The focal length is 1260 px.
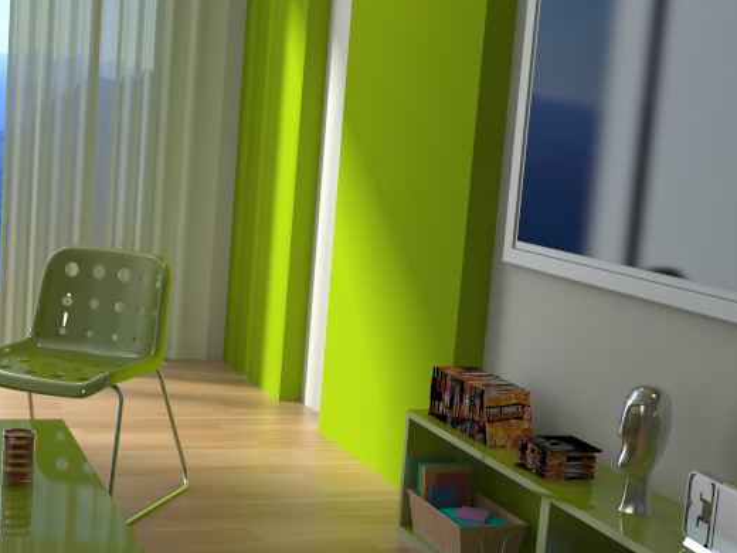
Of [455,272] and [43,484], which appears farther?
[455,272]

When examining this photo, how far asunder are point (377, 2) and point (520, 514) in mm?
1952

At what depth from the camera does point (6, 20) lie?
11.4 m

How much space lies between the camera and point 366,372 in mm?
4585

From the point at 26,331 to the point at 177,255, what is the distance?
2.63ft

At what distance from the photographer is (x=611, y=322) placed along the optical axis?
3351 mm

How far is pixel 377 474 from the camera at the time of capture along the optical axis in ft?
14.6

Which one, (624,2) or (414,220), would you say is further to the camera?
(414,220)

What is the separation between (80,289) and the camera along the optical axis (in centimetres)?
407

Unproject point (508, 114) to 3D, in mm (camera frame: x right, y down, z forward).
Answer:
(421, -493, 3889)

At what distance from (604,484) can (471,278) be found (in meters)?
0.95

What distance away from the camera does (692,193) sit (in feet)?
9.88

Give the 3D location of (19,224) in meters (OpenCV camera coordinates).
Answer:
(-1.60, -0.24, 5.66)

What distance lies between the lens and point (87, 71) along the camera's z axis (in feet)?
18.7

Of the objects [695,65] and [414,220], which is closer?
[695,65]

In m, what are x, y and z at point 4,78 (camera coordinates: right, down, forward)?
(-3.39, -1.85, 11.49)

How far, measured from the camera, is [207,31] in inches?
232

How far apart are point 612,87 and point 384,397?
1.54m

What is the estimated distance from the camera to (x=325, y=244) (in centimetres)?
529

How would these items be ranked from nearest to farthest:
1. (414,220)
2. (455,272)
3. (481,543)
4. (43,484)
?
(43,484) < (481,543) < (455,272) < (414,220)

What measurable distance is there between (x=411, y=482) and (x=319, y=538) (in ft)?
1.10

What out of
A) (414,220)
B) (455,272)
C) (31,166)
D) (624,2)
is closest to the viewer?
(624,2)

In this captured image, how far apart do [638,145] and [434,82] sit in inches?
42.2
